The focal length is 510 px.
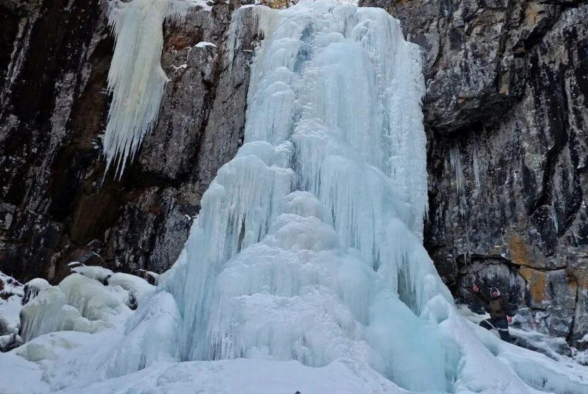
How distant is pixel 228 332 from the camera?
574 centimetres

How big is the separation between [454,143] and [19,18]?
337 inches

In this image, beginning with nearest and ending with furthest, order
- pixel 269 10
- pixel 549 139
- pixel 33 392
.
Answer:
pixel 33 392 < pixel 549 139 < pixel 269 10

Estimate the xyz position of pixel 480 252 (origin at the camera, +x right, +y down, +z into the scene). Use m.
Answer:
(3.32, 0.98, 9.08)

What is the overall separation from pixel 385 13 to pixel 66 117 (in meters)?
6.58

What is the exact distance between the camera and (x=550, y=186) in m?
8.66

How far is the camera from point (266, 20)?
1055 cm

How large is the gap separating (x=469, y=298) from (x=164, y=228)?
5.70m

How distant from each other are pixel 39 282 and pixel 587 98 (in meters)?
9.54

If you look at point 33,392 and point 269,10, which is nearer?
point 33,392

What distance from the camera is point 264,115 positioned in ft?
29.0

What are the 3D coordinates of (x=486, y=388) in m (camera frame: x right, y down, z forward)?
(1.94, 1.92, 5.16)

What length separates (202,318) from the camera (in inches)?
244

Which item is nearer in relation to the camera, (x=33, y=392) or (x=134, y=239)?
(x=33, y=392)

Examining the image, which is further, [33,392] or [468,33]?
[468,33]

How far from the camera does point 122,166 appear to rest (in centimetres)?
973

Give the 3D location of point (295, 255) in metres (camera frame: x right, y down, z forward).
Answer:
(0.02, 0.74, 6.46)

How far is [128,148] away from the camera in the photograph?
970 cm

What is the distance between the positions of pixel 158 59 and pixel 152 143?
5.92 feet

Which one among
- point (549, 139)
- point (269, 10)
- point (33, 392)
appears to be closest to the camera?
point (33, 392)

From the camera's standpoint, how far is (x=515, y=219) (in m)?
8.89

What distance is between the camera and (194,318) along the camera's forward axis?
20.6ft

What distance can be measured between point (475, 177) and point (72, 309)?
7.28m
